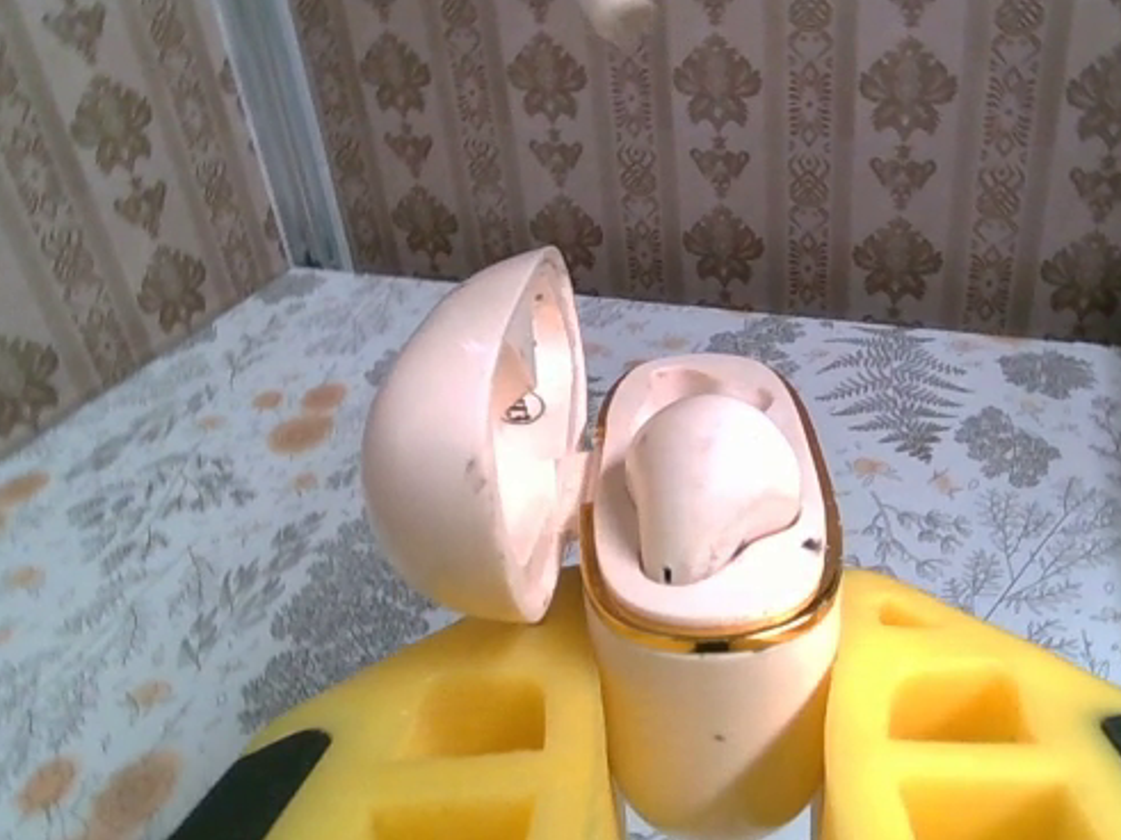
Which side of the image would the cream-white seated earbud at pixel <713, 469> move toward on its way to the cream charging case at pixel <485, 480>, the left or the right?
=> left
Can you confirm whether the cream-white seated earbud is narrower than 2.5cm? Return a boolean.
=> true
